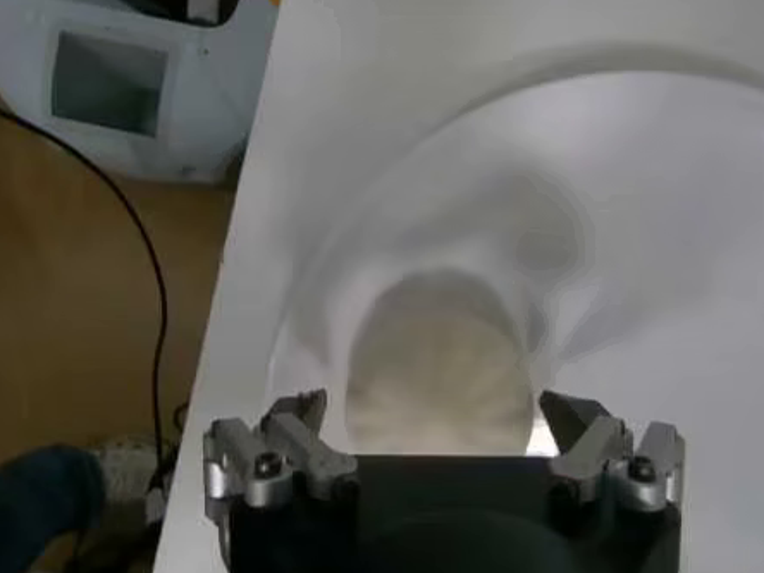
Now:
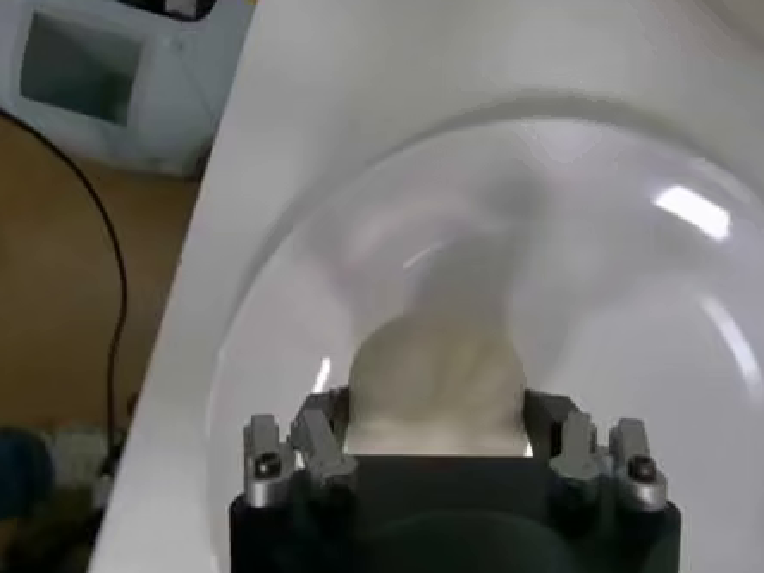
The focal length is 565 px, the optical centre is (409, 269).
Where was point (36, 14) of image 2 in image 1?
[63, 33]
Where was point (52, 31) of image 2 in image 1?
[79, 49]
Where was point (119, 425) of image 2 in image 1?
[167, 439]
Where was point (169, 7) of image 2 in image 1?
[191, 14]
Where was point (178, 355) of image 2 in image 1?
[225, 365]
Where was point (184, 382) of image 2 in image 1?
[234, 394]
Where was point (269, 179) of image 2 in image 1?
[311, 170]
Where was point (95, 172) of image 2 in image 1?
[129, 186]
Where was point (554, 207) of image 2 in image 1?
[630, 178]
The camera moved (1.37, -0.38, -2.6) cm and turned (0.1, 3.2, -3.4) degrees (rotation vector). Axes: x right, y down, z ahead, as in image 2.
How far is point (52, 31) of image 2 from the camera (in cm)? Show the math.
Same point in image 1: (79, 49)
Lens distortion: small
With the camera's turn undone = (79, 49) rotated by (-0.1, -3.2, 3.4) degrees = (50, 22)
Parallax in y = 22 - 31 = -9 px, too small to triangulate
Estimated depth: about 79.3 cm
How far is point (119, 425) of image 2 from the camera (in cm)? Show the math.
Same point in image 1: (167, 439)
Lens distortion: small
With the camera's turn undone = (167, 439) rotated by (-0.1, -3.2, 3.4) degrees = (118, 429)
Parallax in y = 429 - 425 = 4 px, too small to triangulate
Estimated depth: about 99.4 cm
